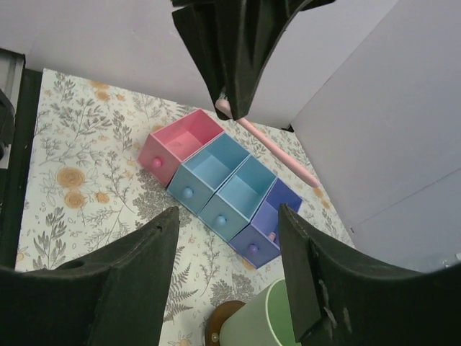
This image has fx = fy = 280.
Prompt: If the jaws kept going straight ahead, would they pass within 3 cm of the pale pink toothbrush @ [221, 104]? Answer yes or no.
Response: yes

Prompt: Would a 20 cm advance of the TCP along its approach vector fall short of the pale pink toothbrush @ [221, 104]? Answer yes or no.
Response: no

Prompt: How far should the hand move laterally to line up with the green cup @ [261, 324]? (in centimeters) Tell me briefly.
Response: About 3.4 cm to the right.

